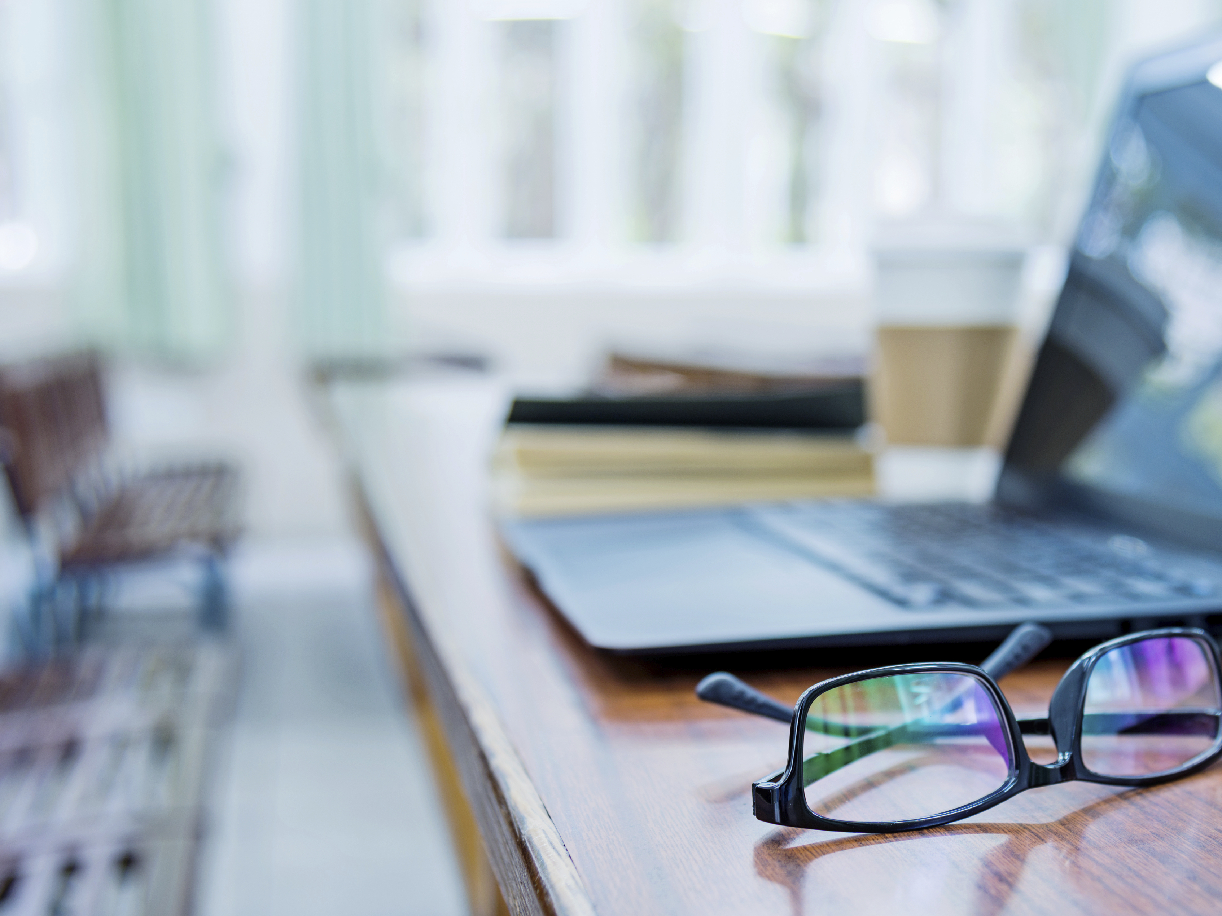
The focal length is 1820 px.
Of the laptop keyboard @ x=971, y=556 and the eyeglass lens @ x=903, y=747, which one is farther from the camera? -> Looks like the laptop keyboard.
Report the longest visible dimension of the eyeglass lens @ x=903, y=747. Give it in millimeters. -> Roughly 54 mm at its longest.
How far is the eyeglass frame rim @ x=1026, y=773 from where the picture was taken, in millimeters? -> Maybe 468 mm.
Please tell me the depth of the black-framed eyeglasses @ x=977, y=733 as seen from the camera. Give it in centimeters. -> Roughly 48.5 cm.
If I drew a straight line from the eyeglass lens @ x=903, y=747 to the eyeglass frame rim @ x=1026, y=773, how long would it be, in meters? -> Somewhere around 0.045 m.
